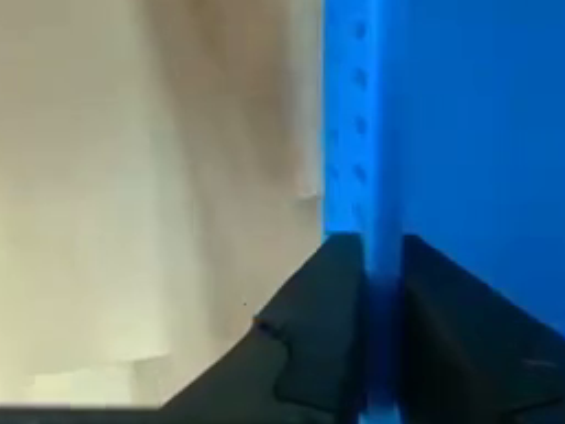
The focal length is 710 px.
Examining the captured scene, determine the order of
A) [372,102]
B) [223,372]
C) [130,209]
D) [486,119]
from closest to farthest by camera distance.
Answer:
1. [223,372]
2. [372,102]
3. [486,119]
4. [130,209]

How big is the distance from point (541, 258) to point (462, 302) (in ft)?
0.445

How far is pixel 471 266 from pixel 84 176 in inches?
4.51

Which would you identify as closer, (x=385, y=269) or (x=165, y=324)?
(x=385, y=269)

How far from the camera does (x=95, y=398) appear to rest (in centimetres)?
23.6

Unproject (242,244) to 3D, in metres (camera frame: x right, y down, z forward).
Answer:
(-0.012, 0.010, 0.223)

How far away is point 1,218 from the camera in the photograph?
0.212 meters

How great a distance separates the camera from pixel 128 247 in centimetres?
22.0

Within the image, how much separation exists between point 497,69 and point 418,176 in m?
0.036

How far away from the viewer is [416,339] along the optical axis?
0.084 metres

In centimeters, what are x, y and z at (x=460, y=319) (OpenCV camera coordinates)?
(1.9, 1.1, 7.6)

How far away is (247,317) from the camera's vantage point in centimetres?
23.2

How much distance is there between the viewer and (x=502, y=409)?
6.0cm

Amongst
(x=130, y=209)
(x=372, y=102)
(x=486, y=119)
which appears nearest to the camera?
(x=372, y=102)

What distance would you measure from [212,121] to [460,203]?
7.5cm

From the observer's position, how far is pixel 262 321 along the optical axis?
0.252ft

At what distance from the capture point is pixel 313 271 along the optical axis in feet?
0.297

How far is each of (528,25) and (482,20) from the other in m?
0.013

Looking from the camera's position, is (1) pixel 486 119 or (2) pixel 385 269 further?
(1) pixel 486 119

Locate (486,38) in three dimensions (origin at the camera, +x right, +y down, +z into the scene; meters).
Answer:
(0.054, -0.046, 0.183)

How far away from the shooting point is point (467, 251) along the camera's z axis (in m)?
0.201

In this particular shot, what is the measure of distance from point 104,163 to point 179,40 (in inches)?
1.66

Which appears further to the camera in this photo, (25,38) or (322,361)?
(25,38)
